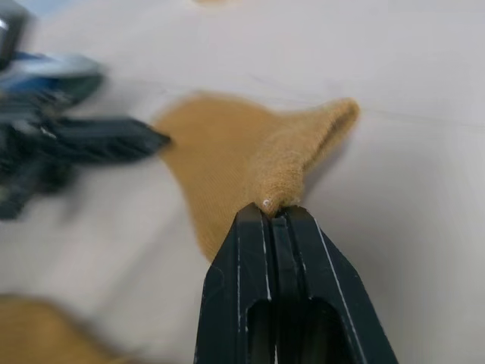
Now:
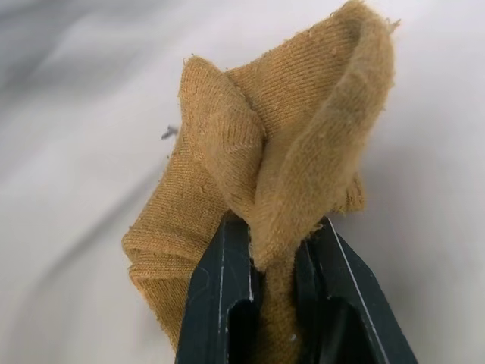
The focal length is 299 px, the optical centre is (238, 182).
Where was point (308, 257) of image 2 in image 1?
on the gripper
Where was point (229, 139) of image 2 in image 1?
moved
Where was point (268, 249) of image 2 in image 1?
moved
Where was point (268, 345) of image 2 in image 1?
moved
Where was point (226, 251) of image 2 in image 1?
on the gripper
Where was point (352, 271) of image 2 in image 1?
on the gripper
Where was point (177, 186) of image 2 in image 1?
moved
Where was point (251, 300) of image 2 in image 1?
on the gripper
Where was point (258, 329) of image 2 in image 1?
on the gripper
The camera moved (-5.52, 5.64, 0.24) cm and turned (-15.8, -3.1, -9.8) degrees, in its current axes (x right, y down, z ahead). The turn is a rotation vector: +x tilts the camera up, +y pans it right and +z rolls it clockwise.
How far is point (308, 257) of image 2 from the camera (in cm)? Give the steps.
Match in image 1: it moves with the camera, so can't triangulate
Depth ~ 6.2 cm
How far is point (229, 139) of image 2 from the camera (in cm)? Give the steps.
Match in image 1: it moved, so can't triangulate
Depth ~ 8.0 cm
